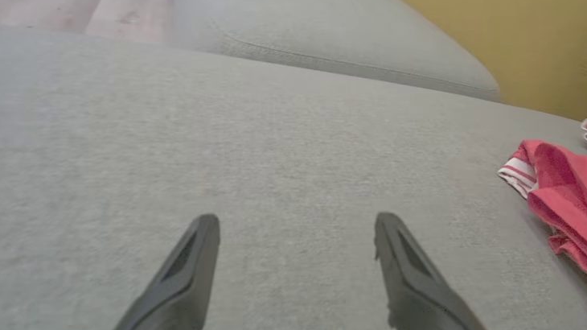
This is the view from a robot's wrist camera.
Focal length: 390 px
Prompt: As seen in the photo, which lies farther from the camera: the surface at (70, 96) or the surface at (448, 323)?
Response: surface at (70, 96)

Prompt: In terms of depth, which comes first from the camera: the surface at (36, 139) or the surface at (217, 229)?
Response: surface at (217, 229)

Prompt: The surface at (526, 117): more than 90 centimeters from the lens or not?
Response: no

Prompt: The surface at (70, 96) and the surface at (217, 229): distance? In cm, please.
Response: 19.4

Prompt: In the actual world, the surface at (64, 146) is how far from the surface at (36, 139)? In cm, please.
Response: 1.5

Prompt: What's the camera's distance to the surface at (482, 27)? In cm, please.
Response: 85.2

